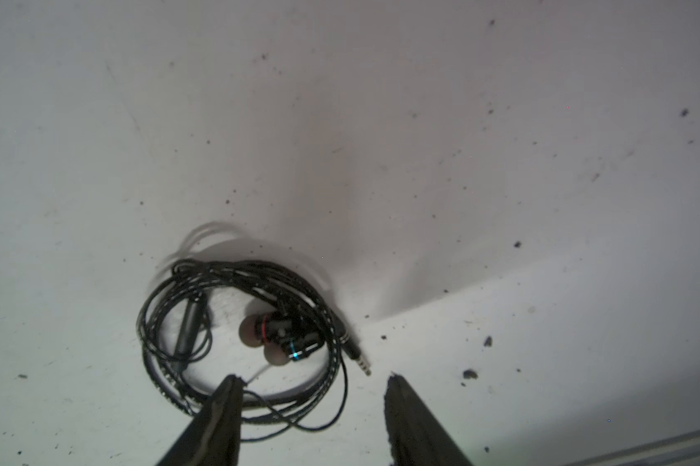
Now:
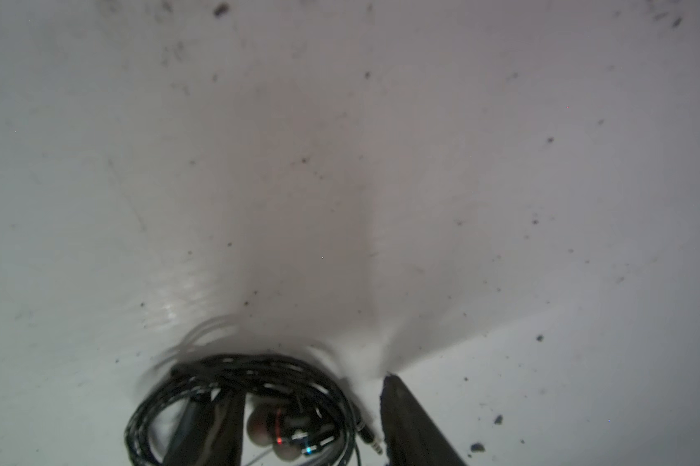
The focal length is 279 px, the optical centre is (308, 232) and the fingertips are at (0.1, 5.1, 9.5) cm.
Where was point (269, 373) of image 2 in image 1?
[258, 276]
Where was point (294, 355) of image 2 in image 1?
[281, 263]
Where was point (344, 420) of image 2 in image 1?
[328, 330]
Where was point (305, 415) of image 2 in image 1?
[288, 318]
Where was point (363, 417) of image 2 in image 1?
[348, 333]
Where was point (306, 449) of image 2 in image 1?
[293, 354]
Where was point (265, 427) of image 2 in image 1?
[253, 329]
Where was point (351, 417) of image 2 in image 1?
[335, 328]
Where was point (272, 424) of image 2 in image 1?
[259, 324]
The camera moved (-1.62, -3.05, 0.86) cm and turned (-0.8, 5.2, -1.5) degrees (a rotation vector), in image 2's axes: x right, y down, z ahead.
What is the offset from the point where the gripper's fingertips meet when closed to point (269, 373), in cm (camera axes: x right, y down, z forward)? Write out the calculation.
Same point in image 1: (258, 276)
Lens distortion: small
With the camera's turn undone = (258, 276) rotated by (0.8, -5.2, 1.5) degrees = (230, 271)
Shift in y = 271 - 373 = -102 px
Pixels from centre = 271 - 232 = 39 px
Depth = (focal length · move down - pixels from centre · move ahead) / shift = (279 · (-3.05) - 39 · 0.86) / (-102) = (-850.95 - 33.54) / (-102) = -884.49 / (-102) = 8.7 cm
Right of the camera ≈ -1.2 cm
Down from the camera ≈ 4.1 cm
From the fingertips = (right, down, depth) - fingertips = (-1.2, 4.1, 8.7) - (0.1, 5.1, 9.5) = (-1.3, -1.0, -0.8) cm
Between the fingers? maybe
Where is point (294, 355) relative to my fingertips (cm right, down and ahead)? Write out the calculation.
Same point in image 1: (281, 263)
Lens distortion: small
With the camera's turn undone = (281, 263) rotated by (0.8, -5.2, 1.5) degrees = (254, 258)
Shift in y = 258 - 355 = -97 px
Pixels from centre = 258 - 232 = 26 px
Depth = (focal length · move down - pixels from centre · move ahead) / shift = (279 · (-3.05) - 26 · 0.86) / (-97) = (-850.95 - 22.36) / (-97) = -873.31 / (-97) = 9.0 cm
Right of the camera ≈ -0.4 cm
Down from the camera ≈ 3.7 cm
From the fingertips = (right, down, depth) - fingertips = (-0.4, 3.7, 9.0) - (0.1, 5.1, 9.5) = (-0.5, -1.4, -0.5) cm
Between the fingers? maybe
